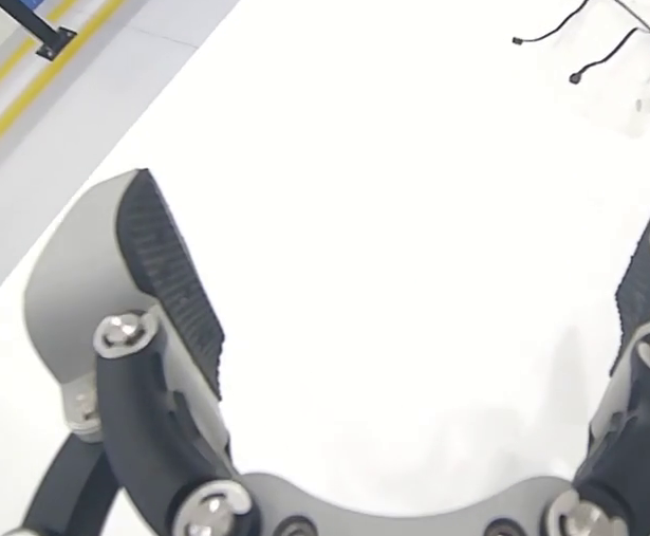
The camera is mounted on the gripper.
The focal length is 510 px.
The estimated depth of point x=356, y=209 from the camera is 29.8 centimeters.
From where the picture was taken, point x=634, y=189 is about 22.6 centimeters away.
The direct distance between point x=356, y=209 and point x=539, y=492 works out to 24.0 centimeters.
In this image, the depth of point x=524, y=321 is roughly 23.1 centimeters.
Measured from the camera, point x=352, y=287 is 28.0 centimeters away.
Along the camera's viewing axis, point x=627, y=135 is 23.8 centimeters out.
